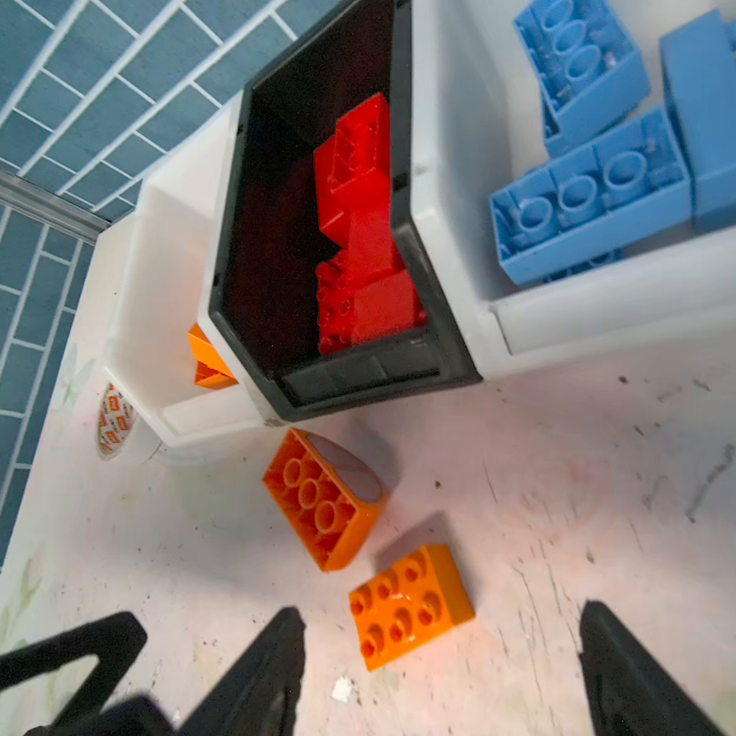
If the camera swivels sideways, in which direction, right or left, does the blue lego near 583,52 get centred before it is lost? Right.
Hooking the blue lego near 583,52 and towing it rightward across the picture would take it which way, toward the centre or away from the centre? Away from the centre.
